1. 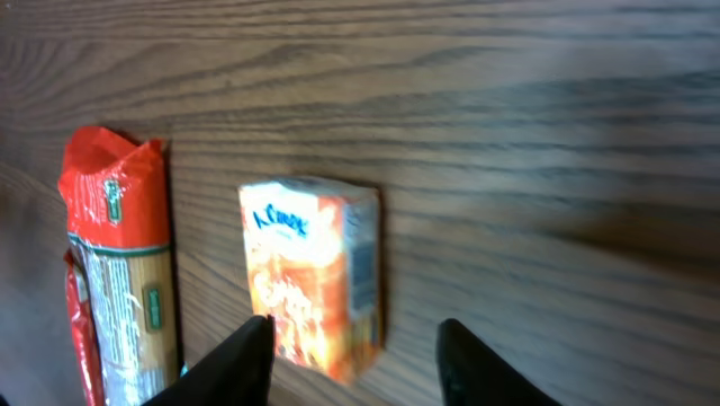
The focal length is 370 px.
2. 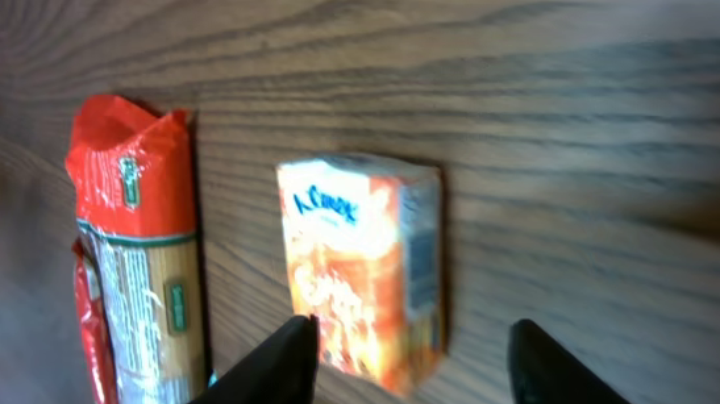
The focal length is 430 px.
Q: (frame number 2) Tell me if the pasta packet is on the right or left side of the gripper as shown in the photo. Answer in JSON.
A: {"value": "left"}
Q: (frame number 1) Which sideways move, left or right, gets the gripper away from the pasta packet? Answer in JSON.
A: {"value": "right"}
